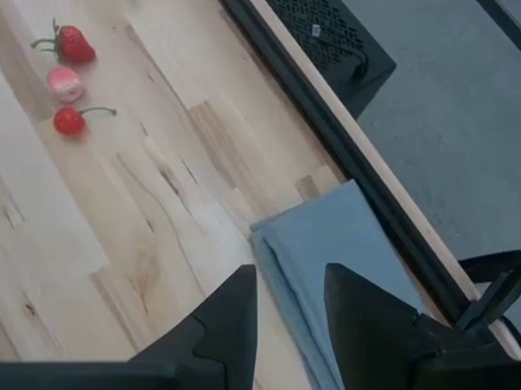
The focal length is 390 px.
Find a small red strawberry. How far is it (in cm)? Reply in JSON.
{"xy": [74, 51], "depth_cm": 36.5}
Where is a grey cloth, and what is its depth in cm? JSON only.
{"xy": [326, 232], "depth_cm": 34.7}
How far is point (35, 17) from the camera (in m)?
0.39
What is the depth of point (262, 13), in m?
0.41
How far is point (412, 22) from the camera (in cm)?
152.3
